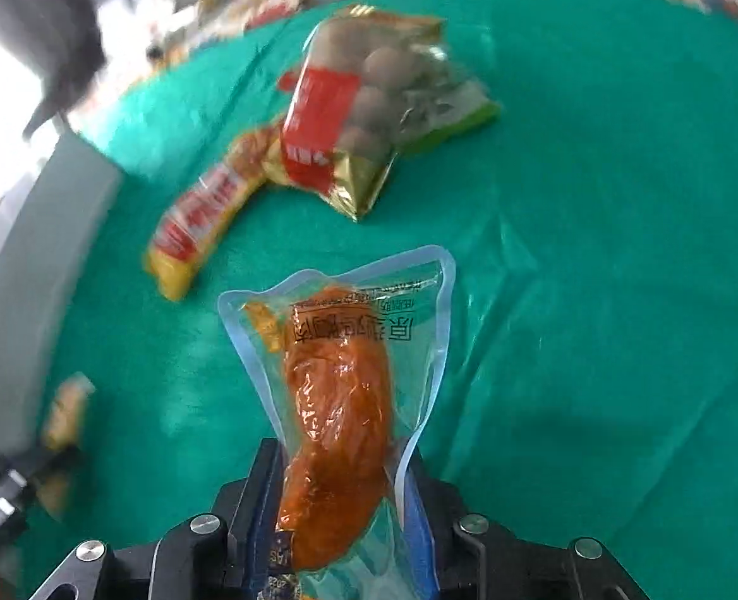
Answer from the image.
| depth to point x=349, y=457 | 98 millimeters. |
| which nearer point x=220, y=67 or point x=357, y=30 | Point x=357, y=30. |
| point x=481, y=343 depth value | 145 millimeters. |
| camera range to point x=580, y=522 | 105 millimeters. |
